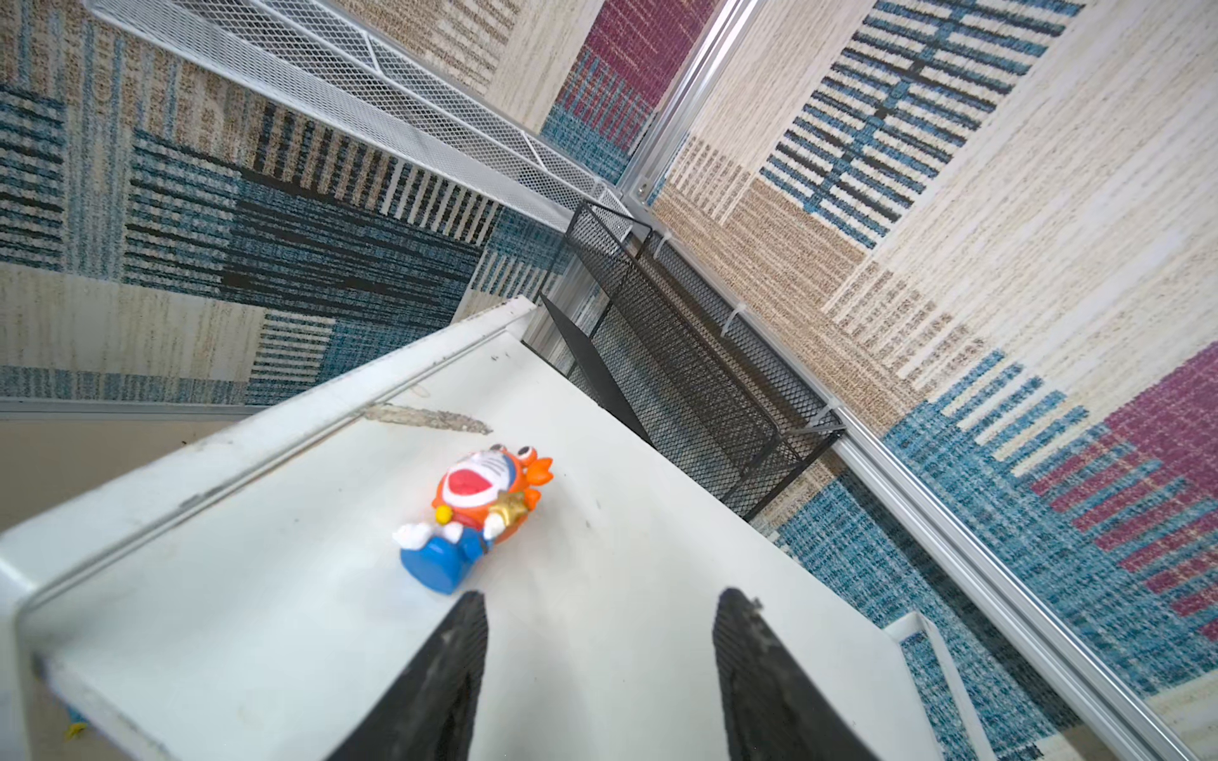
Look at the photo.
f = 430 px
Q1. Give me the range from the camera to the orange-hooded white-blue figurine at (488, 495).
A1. 127 millimeters

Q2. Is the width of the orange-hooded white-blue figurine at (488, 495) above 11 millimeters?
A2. yep

